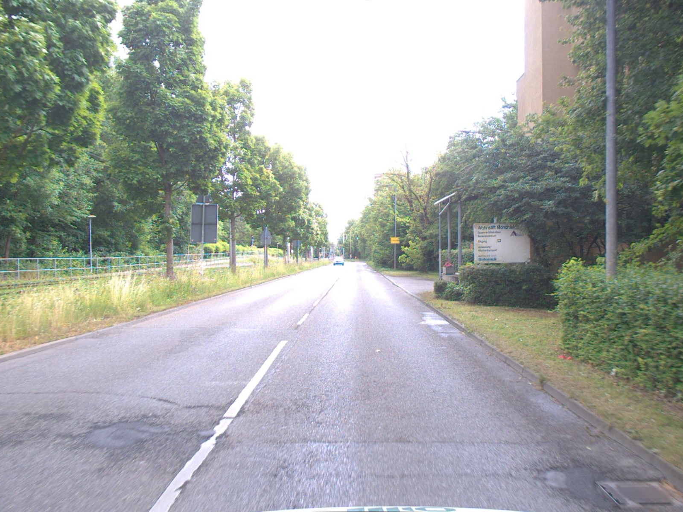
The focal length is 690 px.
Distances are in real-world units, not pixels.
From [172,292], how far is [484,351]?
12.1 m

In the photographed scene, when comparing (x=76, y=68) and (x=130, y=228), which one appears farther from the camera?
(x=130, y=228)

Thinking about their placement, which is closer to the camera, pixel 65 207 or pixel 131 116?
pixel 131 116

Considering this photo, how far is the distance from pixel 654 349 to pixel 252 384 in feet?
15.3

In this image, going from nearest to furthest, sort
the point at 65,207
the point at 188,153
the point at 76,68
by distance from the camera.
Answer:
the point at 76,68 → the point at 188,153 → the point at 65,207

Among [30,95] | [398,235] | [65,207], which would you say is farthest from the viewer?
[398,235]

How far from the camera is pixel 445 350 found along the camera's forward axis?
11.6m

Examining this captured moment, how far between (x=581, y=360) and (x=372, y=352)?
11.1 ft

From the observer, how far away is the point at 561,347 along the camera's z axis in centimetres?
1082

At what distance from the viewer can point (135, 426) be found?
643 cm

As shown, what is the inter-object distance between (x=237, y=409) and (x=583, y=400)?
140 inches

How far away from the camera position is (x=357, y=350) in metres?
11.5

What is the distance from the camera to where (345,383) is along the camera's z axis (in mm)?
8575

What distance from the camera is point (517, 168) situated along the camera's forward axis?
2124 centimetres

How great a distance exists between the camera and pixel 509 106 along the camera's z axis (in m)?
48.8

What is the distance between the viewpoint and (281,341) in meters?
12.7

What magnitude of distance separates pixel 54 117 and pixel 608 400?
1235 centimetres

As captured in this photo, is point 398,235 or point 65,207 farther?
point 398,235

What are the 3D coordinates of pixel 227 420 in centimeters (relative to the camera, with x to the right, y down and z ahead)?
(-110, 151, 673)

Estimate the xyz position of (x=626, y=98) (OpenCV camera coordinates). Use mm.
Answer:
(4009, -2111, 9538)

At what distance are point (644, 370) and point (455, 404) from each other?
2.29 m

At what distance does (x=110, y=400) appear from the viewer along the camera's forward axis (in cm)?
749

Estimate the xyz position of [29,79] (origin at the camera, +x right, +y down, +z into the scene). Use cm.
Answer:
(-502, -272, 1126)
